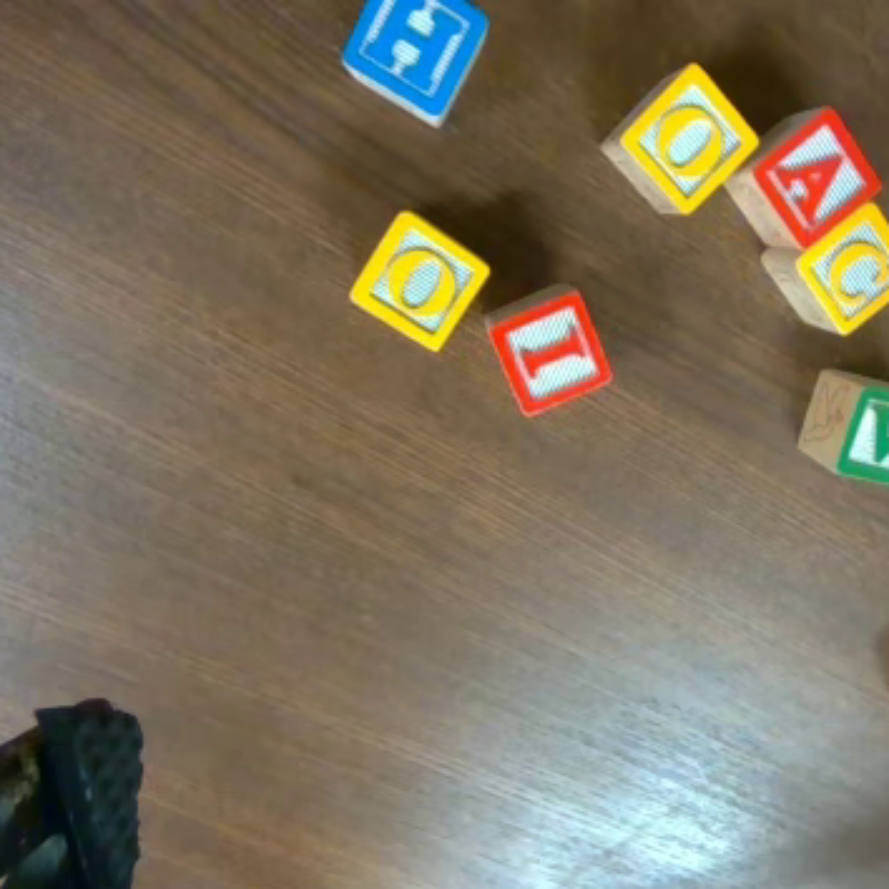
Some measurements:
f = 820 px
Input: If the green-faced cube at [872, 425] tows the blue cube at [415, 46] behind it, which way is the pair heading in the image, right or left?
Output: Right.
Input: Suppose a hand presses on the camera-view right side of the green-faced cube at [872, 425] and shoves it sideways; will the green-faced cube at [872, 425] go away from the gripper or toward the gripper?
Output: Toward the gripper.
